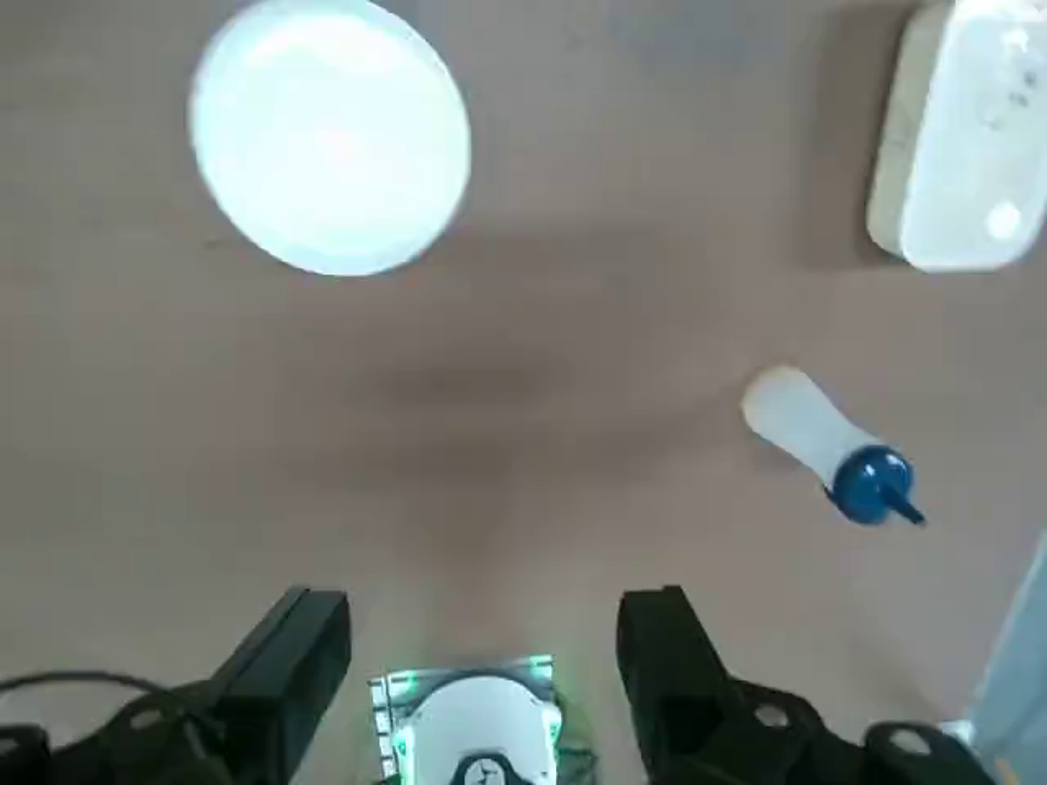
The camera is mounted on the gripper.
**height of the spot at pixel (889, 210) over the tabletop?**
It's 4 centimeters up.

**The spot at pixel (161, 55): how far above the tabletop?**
Its height is 0 centimeters.

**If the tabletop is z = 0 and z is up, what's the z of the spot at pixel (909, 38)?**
Its height is 2 centimeters.

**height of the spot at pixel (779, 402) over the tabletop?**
Its height is 4 centimeters.

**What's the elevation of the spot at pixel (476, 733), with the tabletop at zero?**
It's 8 centimeters up.

